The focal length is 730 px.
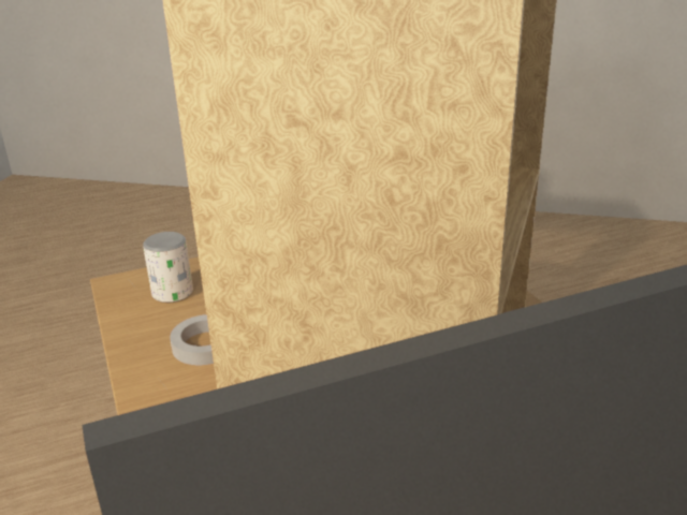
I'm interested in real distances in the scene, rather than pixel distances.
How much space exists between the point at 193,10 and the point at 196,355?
0.654 meters

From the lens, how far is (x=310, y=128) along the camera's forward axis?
0.608m

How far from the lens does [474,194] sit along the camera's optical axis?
0.589 metres

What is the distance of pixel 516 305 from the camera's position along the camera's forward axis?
1075 millimetres

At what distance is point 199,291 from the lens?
1343mm

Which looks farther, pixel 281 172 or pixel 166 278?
pixel 166 278

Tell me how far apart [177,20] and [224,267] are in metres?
0.231

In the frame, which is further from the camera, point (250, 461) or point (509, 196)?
point (509, 196)

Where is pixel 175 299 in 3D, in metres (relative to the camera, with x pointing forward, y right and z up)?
(1.305, -0.300, -0.076)

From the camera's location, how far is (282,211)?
0.655 metres

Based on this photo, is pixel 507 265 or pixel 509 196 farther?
pixel 509 196

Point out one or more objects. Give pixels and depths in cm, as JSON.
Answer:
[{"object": "can", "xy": [167, 266], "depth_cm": 127.2}]

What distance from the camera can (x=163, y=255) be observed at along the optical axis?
1.261 metres

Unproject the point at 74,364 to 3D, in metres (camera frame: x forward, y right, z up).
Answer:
(2.602, -0.957, -0.380)

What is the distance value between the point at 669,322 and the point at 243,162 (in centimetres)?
36.8

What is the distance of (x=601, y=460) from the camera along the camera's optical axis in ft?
1.643

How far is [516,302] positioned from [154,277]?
62.7 cm

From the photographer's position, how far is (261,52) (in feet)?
1.940
